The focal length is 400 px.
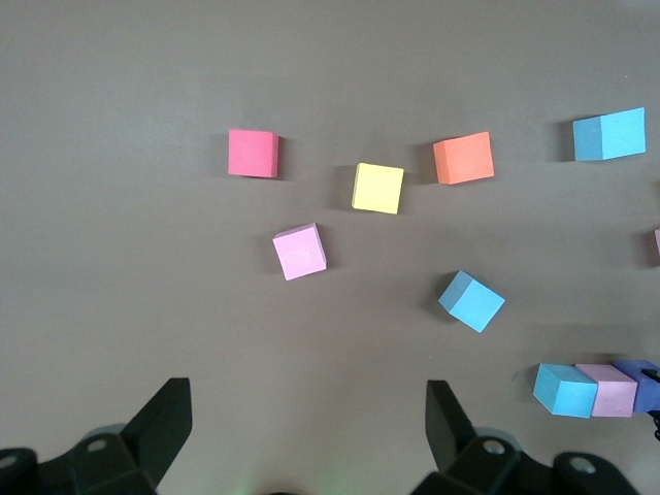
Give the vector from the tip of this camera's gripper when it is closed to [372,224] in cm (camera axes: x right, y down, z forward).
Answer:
(7.1, -10.5, 45.5)

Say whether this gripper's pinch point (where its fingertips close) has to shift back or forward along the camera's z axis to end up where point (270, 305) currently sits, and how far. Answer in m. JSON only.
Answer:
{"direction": "forward", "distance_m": 0.476}

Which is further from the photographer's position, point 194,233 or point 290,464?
point 290,464

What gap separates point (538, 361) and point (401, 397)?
0.239 metres

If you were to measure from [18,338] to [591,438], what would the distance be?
3.238ft

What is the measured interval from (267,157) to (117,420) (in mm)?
517

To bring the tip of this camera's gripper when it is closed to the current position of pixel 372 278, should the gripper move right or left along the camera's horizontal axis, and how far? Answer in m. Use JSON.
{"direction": "right", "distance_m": 0.073}

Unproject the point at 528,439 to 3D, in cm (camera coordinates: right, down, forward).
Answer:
(34.4, 33.1, 69.7)

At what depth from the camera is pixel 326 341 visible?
2.145ft

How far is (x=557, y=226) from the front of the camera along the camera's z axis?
62.6cm

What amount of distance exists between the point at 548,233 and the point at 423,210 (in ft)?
0.668

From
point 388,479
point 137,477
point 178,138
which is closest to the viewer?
point 137,477

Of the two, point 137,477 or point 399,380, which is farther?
point 399,380

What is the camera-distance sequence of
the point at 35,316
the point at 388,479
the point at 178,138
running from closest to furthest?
the point at 178,138
the point at 35,316
the point at 388,479

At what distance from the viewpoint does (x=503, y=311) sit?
2.135 ft

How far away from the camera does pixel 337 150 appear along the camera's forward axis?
0.597 meters

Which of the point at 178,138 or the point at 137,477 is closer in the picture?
the point at 137,477

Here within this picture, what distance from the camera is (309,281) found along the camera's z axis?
0.634 meters

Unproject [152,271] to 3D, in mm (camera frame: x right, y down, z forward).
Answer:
(-285, 31, 626)

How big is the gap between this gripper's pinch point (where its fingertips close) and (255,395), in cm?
55.0

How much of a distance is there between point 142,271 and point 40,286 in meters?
0.165

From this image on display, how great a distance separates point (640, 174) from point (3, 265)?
1.002 metres

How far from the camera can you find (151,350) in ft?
2.136

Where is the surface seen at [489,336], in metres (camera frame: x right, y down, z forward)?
(0.258, 0.140, 0.658)

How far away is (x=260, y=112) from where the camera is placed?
1.918ft

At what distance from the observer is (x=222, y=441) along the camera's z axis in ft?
2.249

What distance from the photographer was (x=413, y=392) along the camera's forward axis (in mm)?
675
